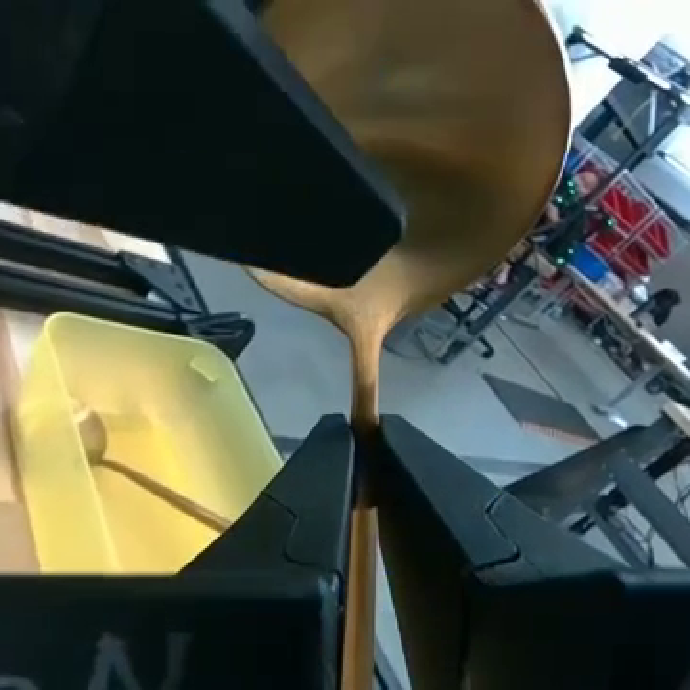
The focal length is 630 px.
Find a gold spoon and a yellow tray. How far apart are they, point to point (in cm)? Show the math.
Gold spoon: at (436, 73), depth ≈ 9.8 cm
Yellow tray: at (154, 380), depth ≈ 40.5 cm
Gap across the image ≈ 14.1 cm
Depth gap = 40.5 - 9.8 = 30.7 cm
Straight-line distance = √(gap across the image² + depth gap²) = √(14.1² + 30.7²) = 33.8 cm
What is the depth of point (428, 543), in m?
0.075
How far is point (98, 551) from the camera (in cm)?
25.2
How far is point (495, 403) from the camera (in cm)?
365.8
